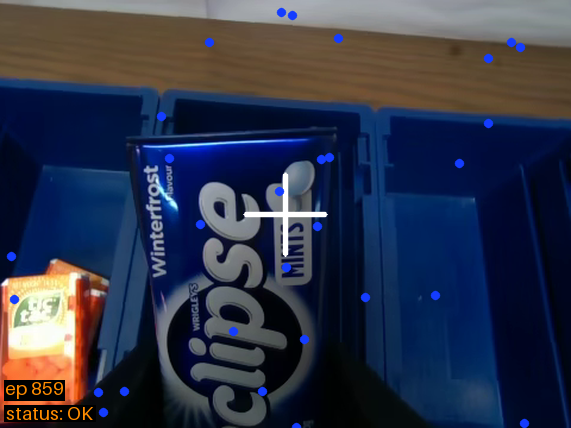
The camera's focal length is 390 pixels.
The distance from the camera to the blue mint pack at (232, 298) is 2.8 inches.
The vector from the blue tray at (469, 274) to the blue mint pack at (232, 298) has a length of 8.4 inches.
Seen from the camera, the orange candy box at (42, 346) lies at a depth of 6.5 inches.
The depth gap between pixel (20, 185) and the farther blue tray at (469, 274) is 1.4 inches.
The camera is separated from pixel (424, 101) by 11.7 inches.
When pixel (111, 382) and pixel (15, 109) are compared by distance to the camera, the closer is pixel (111, 382).
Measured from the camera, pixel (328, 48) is 12.0 inches away.
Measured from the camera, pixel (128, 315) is 5.6 inches away.
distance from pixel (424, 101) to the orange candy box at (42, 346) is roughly 11.3 inches
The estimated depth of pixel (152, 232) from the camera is 2.7 inches.
